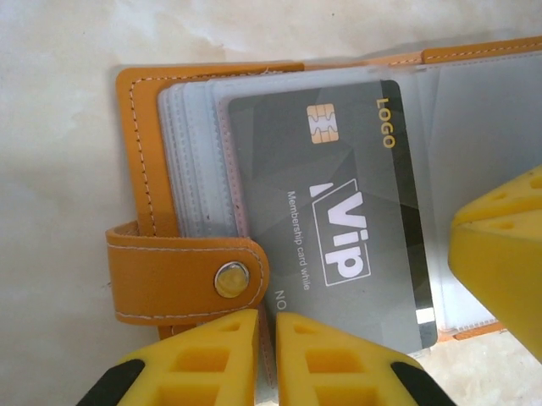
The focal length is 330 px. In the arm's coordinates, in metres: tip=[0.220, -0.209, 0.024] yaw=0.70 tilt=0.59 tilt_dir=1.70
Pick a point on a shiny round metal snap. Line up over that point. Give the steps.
Shiny round metal snap: pixel (232, 278)
Where the gripper would land: (268, 327)
Gap right in the image ≈ -0.012 m
Gap up in the image ≈ 0.015 m
Image right, in the arm's axes = (cos(yaw), sin(yaw)) = (cos(0.70), sin(0.70)) = (0.765, 0.644)
Image up, in the arm's axes = (-sin(yaw), cos(yaw)) = (-0.644, 0.765)
Move = gap right · image right + gap up · image up = -0.012 · (0.765, 0.644) + 0.015 · (-0.644, 0.765) = (-0.019, 0.004) m
New position = tip + move = (0.220, -0.209) + (-0.019, 0.004) = (0.201, -0.205) m
Distance to move = √((-0.019)² + 0.004²) = 0.019 m
Already lined up (within 0.02 m)? 0.019 < 0.02, so yes
